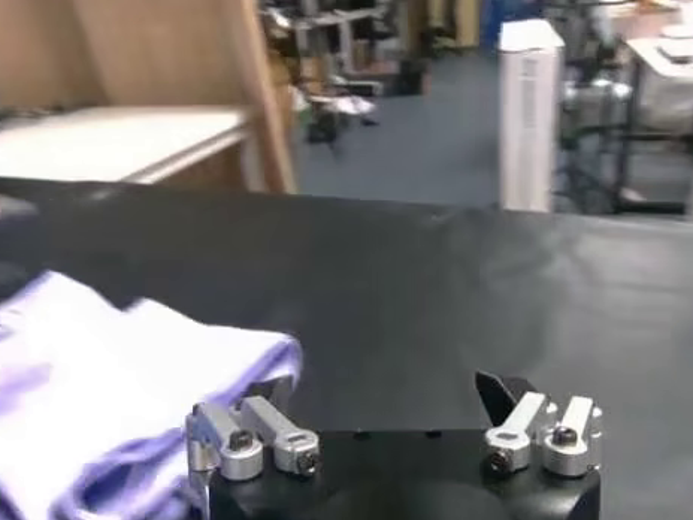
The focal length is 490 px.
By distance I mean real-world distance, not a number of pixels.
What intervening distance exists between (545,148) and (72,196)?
3.155 feet

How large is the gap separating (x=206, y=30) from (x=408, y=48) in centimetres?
505.4

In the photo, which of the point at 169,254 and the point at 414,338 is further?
the point at 169,254

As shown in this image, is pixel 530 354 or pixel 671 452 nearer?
pixel 671 452

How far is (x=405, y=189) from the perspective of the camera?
2.853 m

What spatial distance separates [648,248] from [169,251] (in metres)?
0.510

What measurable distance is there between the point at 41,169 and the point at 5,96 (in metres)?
1.425

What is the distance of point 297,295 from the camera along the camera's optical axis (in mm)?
467

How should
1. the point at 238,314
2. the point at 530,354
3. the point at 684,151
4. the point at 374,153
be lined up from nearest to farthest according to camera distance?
the point at 530,354
the point at 238,314
the point at 684,151
the point at 374,153

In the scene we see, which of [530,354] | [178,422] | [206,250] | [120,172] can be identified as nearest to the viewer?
[178,422]

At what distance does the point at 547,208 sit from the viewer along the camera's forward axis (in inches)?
46.35

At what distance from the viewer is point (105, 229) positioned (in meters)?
0.666

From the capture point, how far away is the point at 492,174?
286.6 centimetres

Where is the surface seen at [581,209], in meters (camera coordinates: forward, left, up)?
(2.240, -1.092, 0.231)

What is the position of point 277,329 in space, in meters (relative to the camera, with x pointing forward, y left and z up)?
(0.423, 0.059, -0.060)

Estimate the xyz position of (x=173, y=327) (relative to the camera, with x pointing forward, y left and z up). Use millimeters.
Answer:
(413, 143, -57)

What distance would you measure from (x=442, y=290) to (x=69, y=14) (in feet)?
7.009

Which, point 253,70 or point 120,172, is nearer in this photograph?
point 120,172

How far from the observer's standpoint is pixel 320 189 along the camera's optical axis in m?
3.029

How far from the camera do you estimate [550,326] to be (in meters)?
0.381

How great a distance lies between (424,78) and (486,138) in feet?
6.230

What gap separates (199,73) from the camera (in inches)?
63.93

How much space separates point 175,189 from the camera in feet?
2.523
